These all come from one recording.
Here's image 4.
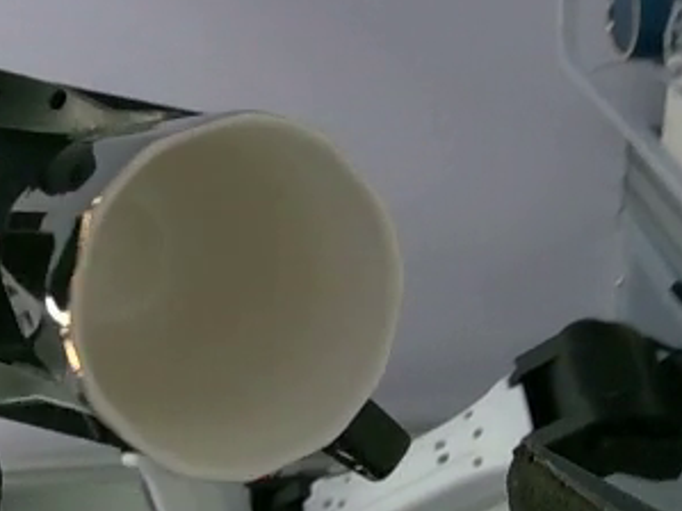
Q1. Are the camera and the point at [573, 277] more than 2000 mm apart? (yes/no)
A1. no

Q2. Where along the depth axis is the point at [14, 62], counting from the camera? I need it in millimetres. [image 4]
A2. 715 mm

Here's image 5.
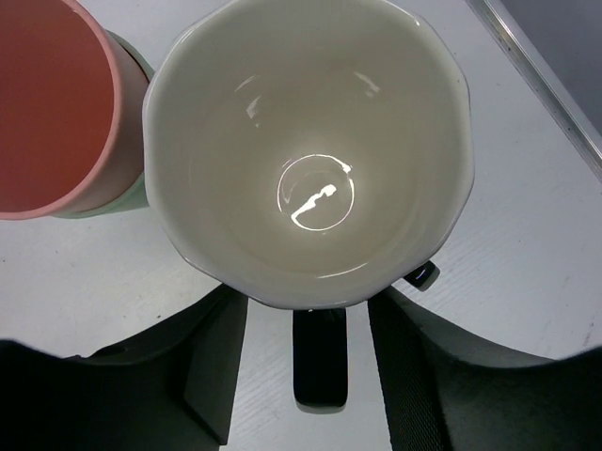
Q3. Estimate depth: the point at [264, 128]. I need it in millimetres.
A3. 128 mm

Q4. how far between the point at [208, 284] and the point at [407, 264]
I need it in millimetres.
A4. 233 mm

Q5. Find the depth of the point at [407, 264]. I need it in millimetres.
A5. 87 mm

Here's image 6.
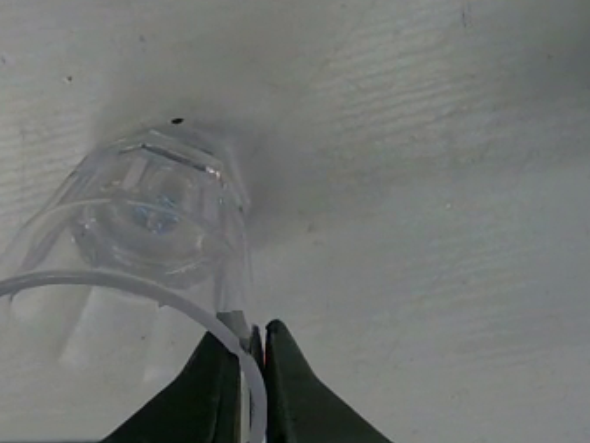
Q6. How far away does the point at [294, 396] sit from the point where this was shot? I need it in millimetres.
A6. 102 mm

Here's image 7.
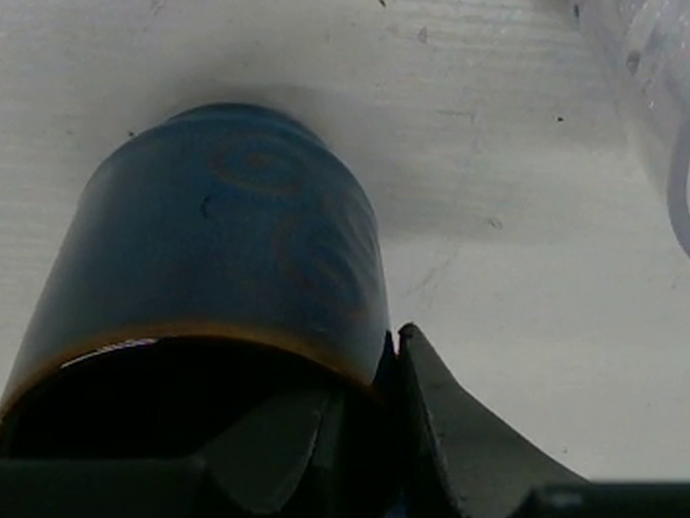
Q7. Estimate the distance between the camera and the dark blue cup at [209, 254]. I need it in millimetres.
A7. 118 mm

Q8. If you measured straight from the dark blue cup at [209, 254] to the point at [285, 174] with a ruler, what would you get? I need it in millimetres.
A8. 28 mm

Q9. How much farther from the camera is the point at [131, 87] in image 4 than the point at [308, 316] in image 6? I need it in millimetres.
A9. 529 mm

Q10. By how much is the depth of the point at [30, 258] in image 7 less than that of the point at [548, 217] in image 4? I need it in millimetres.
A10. 628 mm

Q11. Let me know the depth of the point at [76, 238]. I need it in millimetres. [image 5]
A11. 299 mm

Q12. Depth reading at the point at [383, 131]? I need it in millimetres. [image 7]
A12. 175 mm

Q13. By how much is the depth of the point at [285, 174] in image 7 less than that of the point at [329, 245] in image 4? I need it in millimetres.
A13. 69 mm

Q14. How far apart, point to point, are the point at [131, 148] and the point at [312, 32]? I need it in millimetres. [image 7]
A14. 44 mm

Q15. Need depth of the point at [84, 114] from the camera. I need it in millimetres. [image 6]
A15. 173 mm

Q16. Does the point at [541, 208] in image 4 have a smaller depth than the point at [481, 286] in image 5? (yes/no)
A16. no

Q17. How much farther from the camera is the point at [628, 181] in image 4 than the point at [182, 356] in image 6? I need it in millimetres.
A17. 596 mm

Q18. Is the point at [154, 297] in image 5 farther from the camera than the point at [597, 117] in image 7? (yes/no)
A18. yes

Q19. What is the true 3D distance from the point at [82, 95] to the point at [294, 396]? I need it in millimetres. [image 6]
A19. 104 mm

